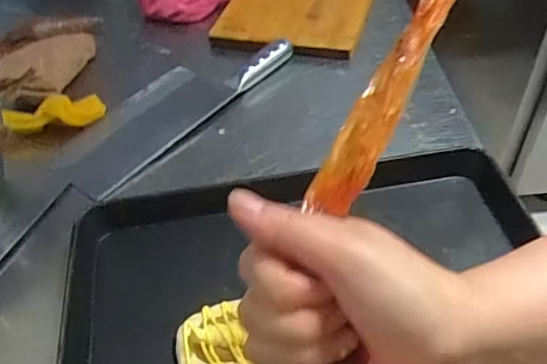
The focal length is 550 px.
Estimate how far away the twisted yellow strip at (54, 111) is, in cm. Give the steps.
Edges: (1, 118), (105, 106)
Real size: about 11.6 cm
Apparent size = sqrt((105 - 1)^2 + (118 - 106)^2) = 105 px
Depth = focal length * real size / apparent size = 550 * 11.6 / 105 = 60.8 cm
